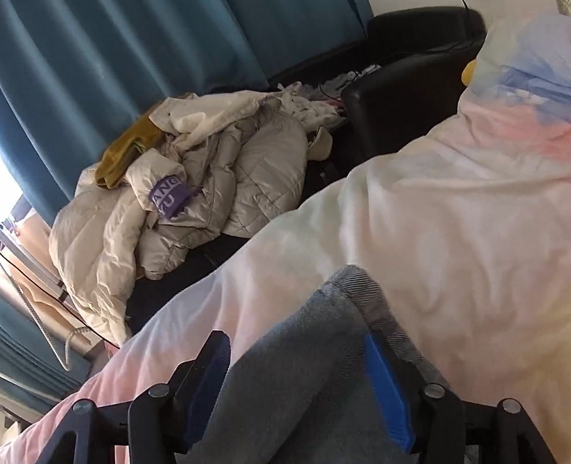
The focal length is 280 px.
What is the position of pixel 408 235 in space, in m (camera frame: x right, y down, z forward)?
(0.094, 0.001, 0.201)

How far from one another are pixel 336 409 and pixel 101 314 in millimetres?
719

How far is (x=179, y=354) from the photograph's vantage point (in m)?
0.21

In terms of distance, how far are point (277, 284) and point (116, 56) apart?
1.09 metres

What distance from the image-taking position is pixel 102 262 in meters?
0.62

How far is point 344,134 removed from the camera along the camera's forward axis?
2.462ft

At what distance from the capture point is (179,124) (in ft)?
2.13

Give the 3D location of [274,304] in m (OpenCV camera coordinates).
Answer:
(-0.009, 0.055, 0.209)

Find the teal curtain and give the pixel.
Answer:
(127, 46)

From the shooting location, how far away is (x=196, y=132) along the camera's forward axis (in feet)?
2.06

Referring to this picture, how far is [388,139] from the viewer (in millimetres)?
580

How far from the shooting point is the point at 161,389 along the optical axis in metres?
0.07

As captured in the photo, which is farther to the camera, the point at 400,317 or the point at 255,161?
the point at 255,161

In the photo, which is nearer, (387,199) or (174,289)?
(387,199)

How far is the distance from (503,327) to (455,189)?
127 millimetres

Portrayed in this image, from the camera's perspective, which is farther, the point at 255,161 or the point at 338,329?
the point at 255,161

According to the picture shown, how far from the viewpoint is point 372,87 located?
515 mm

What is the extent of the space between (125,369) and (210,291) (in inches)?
4.87
